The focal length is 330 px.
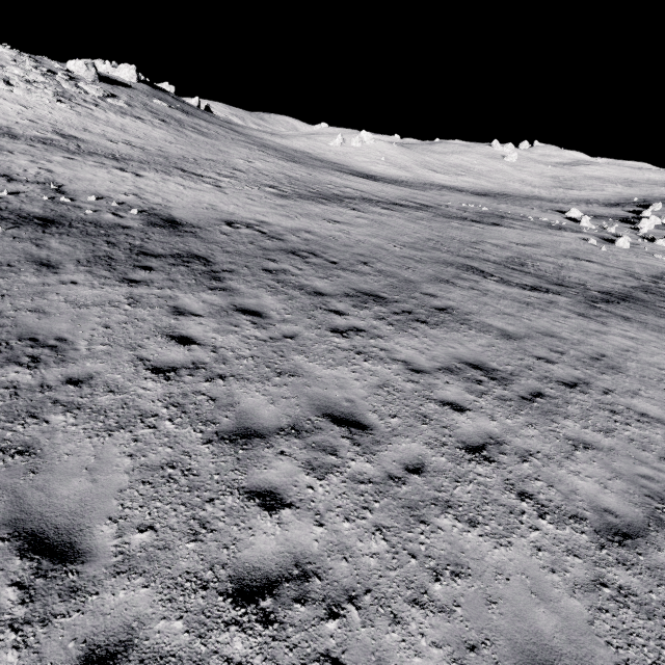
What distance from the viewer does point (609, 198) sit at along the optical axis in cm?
6562

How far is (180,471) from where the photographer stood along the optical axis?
4590 mm

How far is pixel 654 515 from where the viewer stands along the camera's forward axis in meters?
5.25

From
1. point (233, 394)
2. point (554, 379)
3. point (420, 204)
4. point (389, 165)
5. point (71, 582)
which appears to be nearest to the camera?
point (71, 582)

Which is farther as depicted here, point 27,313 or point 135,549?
point 27,313

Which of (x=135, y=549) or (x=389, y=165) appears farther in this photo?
(x=389, y=165)

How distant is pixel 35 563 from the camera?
346cm

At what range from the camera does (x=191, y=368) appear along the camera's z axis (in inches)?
253

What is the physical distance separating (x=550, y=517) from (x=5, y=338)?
986 cm

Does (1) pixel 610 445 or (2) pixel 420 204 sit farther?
(2) pixel 420 204

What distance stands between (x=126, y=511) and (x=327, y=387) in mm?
3700

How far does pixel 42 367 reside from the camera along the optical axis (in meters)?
5.81

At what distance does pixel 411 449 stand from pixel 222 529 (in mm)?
3123

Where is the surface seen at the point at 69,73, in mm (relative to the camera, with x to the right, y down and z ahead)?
(-32158, -31650, 40594)

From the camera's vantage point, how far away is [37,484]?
4129 millimetres

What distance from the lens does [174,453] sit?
4.80 metres

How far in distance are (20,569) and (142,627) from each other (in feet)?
4.74

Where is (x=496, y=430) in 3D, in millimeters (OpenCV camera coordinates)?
(3117, 1870, 6332)

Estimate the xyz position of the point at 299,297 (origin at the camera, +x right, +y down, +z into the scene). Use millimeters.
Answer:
(-972, -1034, 9875)

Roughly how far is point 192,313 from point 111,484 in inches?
182

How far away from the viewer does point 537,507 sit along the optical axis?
503 cm

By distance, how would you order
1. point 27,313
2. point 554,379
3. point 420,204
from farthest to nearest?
1. point 420,204
2. point 554,379
3. point 27,313

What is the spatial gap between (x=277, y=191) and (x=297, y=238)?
10.7 metres
